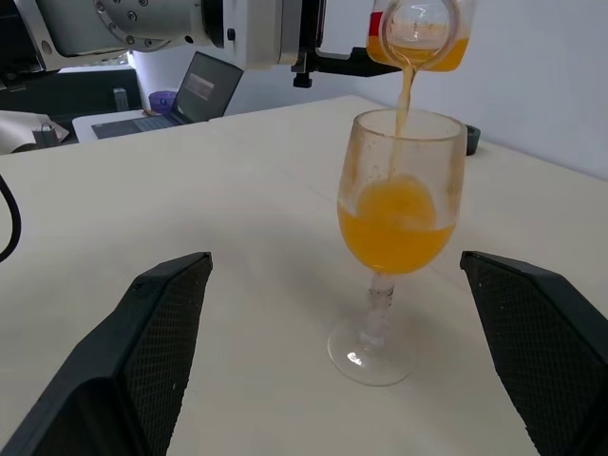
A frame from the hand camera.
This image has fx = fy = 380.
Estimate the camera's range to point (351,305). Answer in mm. about 317 millimeters
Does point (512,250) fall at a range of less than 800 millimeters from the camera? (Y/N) Y
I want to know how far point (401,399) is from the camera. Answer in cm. about 24.7 centimeters
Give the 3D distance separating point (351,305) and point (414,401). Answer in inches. about 3.7 inches
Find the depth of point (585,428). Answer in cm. about 6.0 centimeters
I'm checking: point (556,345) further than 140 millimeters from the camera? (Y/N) N
